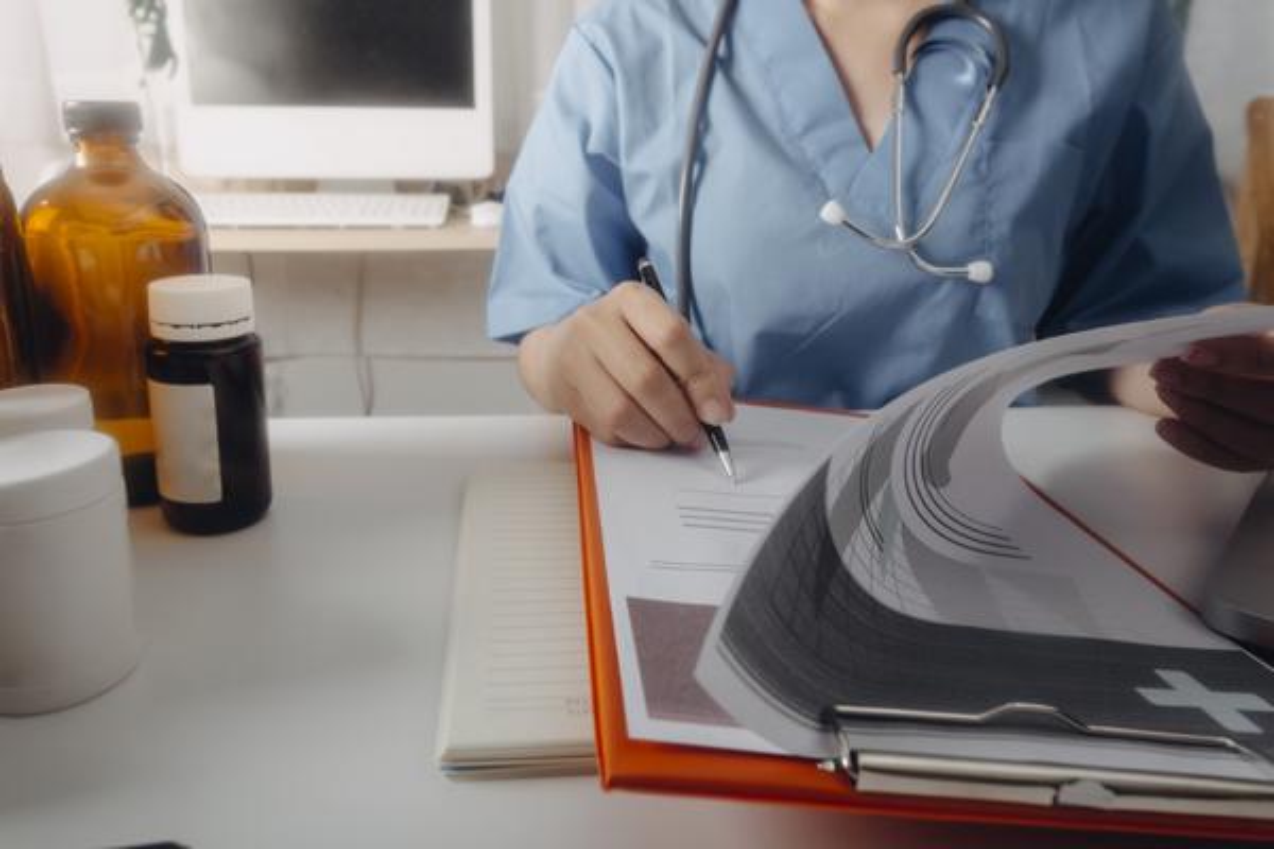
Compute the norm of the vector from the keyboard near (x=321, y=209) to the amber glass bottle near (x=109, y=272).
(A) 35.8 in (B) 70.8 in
A
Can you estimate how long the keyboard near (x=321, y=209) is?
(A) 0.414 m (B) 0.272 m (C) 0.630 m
B
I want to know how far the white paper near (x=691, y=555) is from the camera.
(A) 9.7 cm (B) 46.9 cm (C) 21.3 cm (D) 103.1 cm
B
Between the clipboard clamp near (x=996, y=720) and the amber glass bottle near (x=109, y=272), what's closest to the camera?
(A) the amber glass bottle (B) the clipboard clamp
B
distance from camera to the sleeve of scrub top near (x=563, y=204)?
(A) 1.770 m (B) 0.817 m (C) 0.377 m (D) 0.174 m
B
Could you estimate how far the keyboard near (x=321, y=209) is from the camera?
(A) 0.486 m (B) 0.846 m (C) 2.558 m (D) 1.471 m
D
